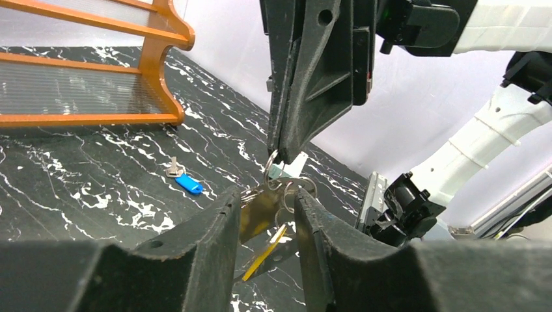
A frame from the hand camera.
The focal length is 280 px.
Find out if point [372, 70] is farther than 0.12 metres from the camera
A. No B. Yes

B

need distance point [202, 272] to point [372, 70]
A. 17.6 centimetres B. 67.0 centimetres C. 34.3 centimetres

A

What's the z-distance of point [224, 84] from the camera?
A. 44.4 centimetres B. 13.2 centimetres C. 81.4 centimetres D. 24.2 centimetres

C

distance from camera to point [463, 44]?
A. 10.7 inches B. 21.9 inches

A

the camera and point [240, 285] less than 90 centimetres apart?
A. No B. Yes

B

